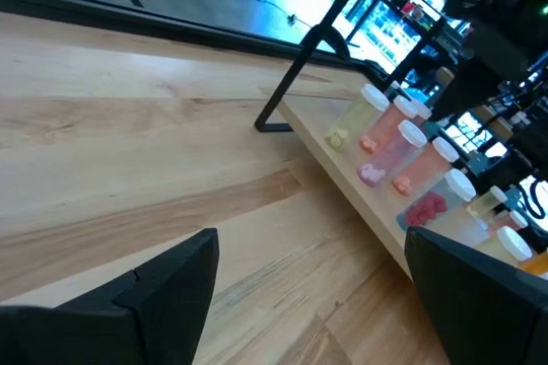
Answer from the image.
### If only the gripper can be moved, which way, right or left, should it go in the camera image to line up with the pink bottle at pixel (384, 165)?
right

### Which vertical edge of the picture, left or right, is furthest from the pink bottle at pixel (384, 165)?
left

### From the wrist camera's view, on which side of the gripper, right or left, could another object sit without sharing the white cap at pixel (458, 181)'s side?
left

